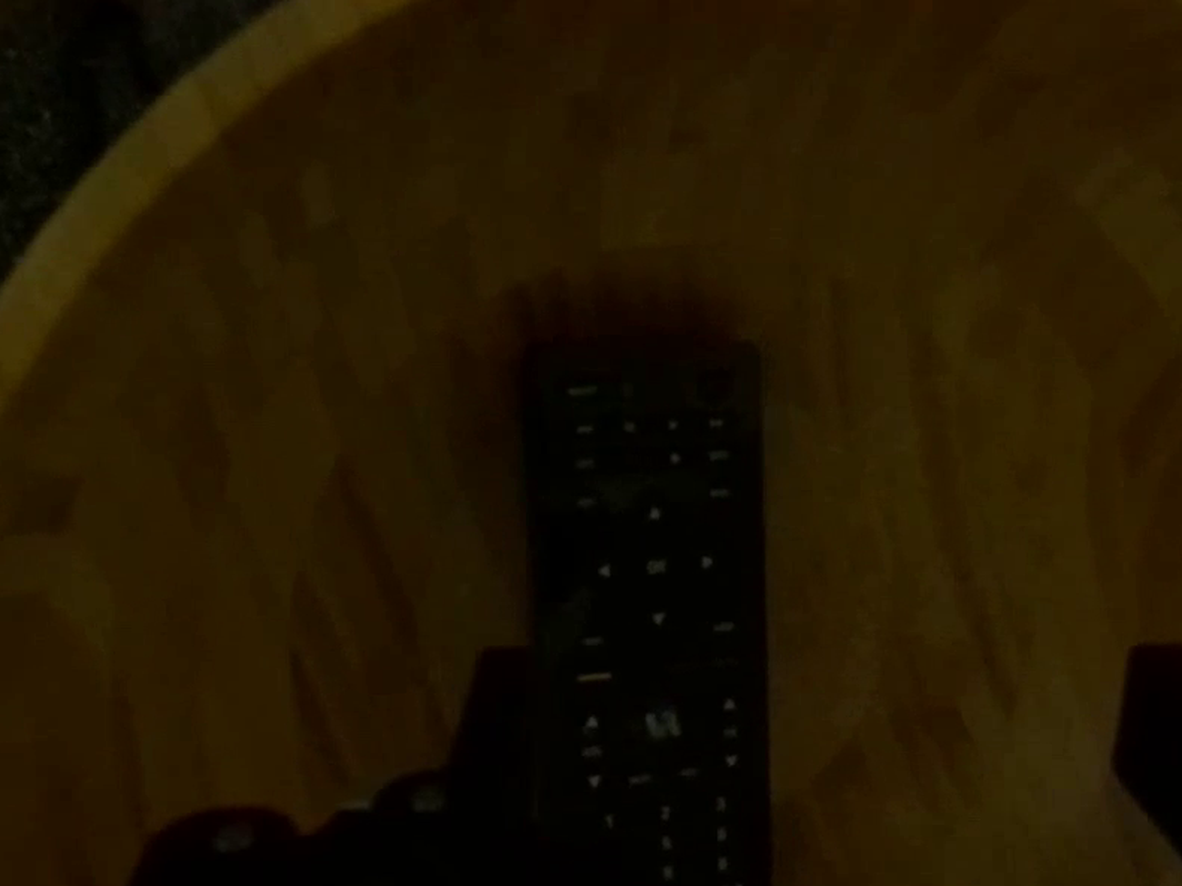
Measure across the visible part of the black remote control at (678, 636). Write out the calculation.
Real size: about 5.6 cm
Opposite edges: (535, 640), (764, 635)
Size in the image = sqrt((764 - 535)^2 + (640 - 635)^2) = 229 px
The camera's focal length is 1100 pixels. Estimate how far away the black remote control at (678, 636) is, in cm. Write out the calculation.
Depth = focal length * real size / size in the image = 1100 * 5.6 / 229 = 26.9 cm
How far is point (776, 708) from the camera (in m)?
0.30
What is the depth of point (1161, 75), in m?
0.17
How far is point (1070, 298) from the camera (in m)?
0.23
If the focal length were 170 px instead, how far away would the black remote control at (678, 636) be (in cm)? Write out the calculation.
Depth = focal length * real size / size in the image = 170 * 5.6 / 229 = 4.2 cm
